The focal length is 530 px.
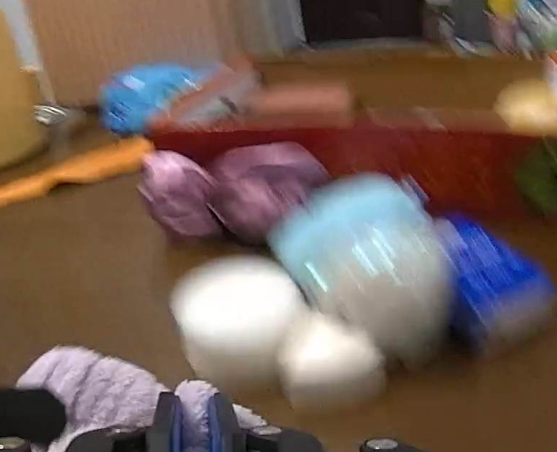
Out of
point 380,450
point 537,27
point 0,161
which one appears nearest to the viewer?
point 380,450

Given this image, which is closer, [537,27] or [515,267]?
[515,267]

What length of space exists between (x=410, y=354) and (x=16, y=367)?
210 mm

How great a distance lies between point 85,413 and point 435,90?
1.509ft

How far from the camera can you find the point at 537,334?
24.2cm

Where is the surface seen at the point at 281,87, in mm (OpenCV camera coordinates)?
(5, -149, 561)

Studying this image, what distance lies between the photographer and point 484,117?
509 millimetres

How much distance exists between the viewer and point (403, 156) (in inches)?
12.94

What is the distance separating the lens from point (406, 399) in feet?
0.723

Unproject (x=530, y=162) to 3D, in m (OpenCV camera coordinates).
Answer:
(0.156, -0.041, 0.302)

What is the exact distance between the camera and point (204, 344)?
0.232 m

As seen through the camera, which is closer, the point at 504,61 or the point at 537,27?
the point at 504,61

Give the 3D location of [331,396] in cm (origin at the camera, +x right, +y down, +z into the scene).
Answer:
(2.4, 7.2, 22.0)

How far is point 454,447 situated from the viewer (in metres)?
0.194

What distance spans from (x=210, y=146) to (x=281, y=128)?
0.055 metres

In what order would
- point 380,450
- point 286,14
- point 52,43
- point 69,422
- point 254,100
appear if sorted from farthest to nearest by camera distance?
point 286,14, point 52,43, point 254,100, point 69,422, point 380,450

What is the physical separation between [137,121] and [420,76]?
31.9cm

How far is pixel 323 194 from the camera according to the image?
1.125 ft

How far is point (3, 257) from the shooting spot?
1.263 feet

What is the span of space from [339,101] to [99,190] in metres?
0.241

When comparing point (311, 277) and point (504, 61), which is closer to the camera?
point (311, 277)

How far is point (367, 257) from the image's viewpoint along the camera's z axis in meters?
0.229

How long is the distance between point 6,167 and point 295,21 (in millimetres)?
4562
